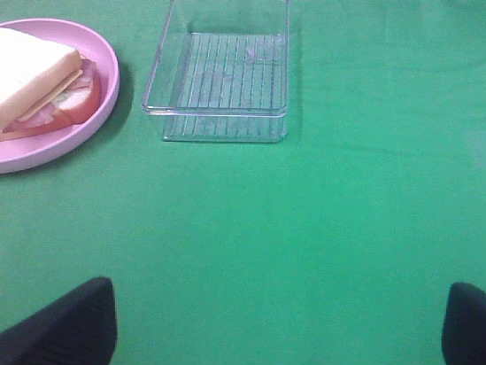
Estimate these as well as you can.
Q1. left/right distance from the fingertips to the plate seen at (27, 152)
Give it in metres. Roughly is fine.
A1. 0.23 to the left

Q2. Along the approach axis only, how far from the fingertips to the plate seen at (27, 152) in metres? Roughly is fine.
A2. 0.31

